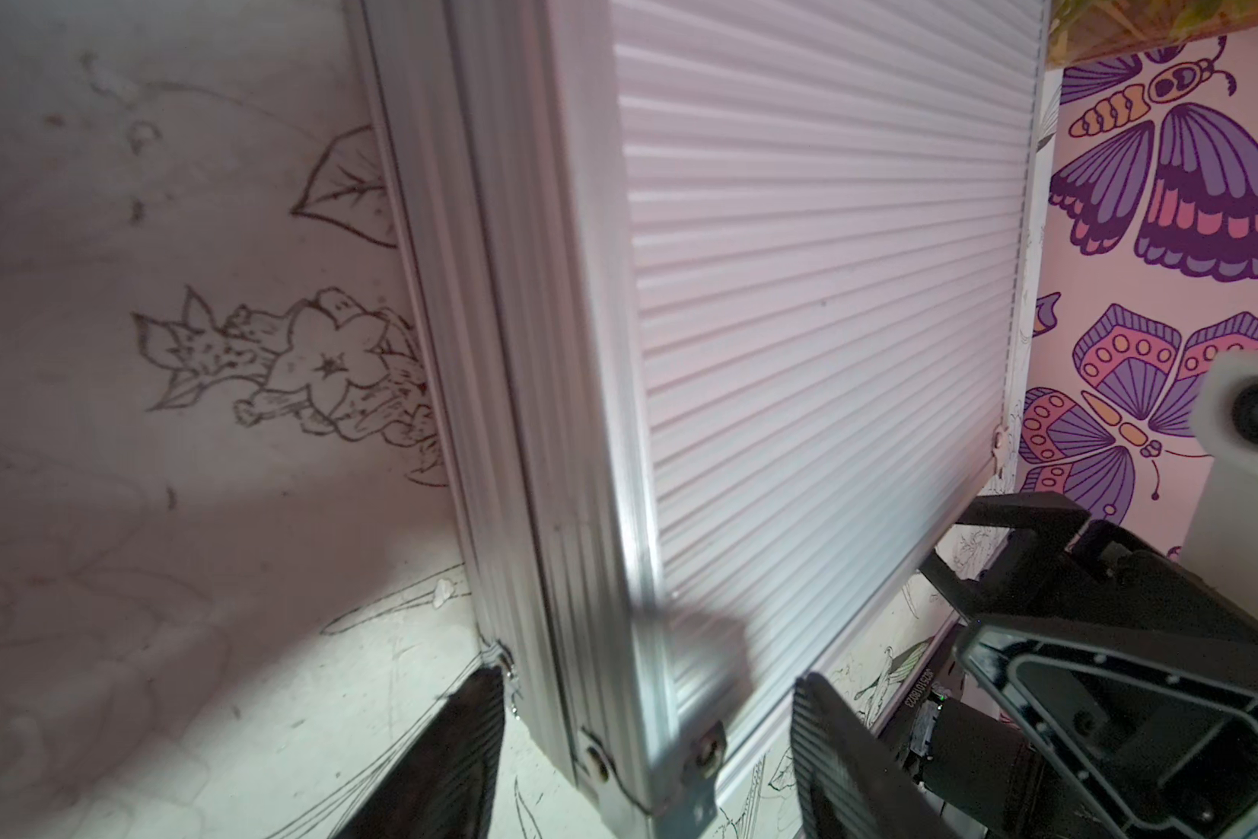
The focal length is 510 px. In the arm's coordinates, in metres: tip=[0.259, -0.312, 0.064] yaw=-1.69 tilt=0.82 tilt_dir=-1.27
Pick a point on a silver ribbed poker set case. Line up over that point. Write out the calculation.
Silver ribbed poker set case: at (704, 164)
Where the gripper would land: (653, 700)
Offset right in the picture ≈ -0.006 m, ignoring height (the point only appears right of the landing spot because of the viewpoint)
Offset up in the picture ≈ 0.084 m
Picture right, in the arm's axes = (cos(yaw), sin(yaw)) = (cos(-1.69), sin(-1.69)) = (-0.119, -0.993)
Picture up, in the arm's axes = (-sin(yaw), cos(yaw)) = (0.993, -0.119)
Move = offset right · picture right + offset up · picture up = -0.006 · (-0.119, -0.993) + 0.084 · (0.993, -0.119) = (0.084, -0.004) m
Target = tip + move = (0.259, -0.312) + (0.084, -0.004) = (0.343, -0.316) m
Distance to move = √(0.084² + (-0.004)²) = 0.084 m
Lined up to begin with (within 0.02 m)? 0.084 ≥ 0.02, so no
